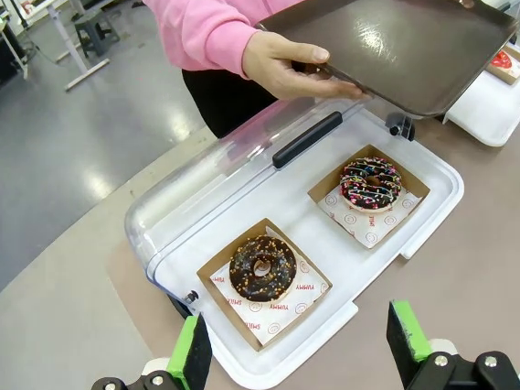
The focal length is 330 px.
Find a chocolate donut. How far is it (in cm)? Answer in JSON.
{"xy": [265, 287], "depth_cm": 42.6}
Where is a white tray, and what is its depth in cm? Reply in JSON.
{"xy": [271, 193], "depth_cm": 53.0}
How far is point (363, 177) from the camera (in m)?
0.485
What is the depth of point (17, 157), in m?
2.066
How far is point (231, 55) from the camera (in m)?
0.368
